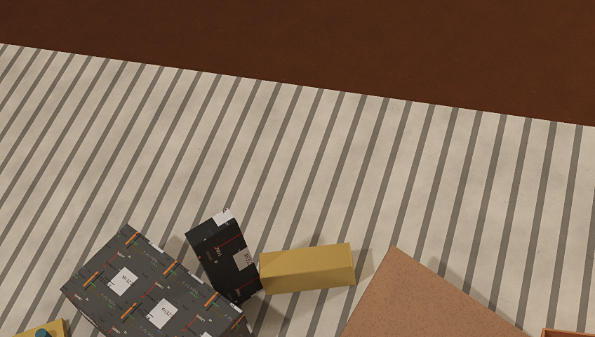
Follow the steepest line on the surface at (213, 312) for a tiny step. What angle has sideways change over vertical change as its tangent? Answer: around 90 degrees
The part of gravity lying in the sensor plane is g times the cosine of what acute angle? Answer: around 54 degrees
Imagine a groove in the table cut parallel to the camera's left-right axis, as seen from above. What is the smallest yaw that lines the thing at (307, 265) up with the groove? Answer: around 3 degrees
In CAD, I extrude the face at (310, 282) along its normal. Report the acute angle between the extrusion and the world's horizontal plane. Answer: around 0 degrees
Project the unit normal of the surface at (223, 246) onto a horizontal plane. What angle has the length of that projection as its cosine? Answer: around 0 degrees
